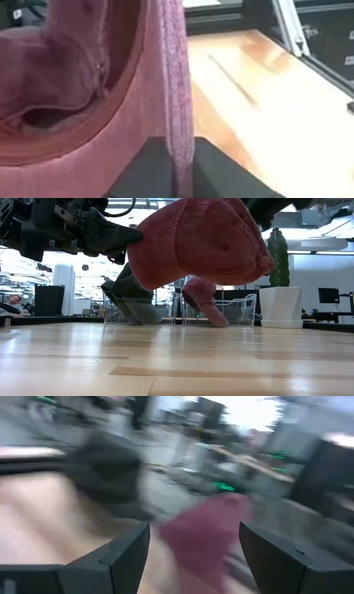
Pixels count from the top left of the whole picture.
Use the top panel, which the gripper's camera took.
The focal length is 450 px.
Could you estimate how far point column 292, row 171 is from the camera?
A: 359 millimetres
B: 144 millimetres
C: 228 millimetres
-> A
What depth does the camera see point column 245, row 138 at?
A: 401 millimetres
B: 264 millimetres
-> A
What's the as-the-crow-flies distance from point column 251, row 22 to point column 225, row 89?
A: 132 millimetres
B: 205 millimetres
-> B
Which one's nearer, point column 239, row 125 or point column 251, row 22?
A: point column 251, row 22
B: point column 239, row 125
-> B
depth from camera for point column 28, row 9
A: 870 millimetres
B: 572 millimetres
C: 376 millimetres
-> B
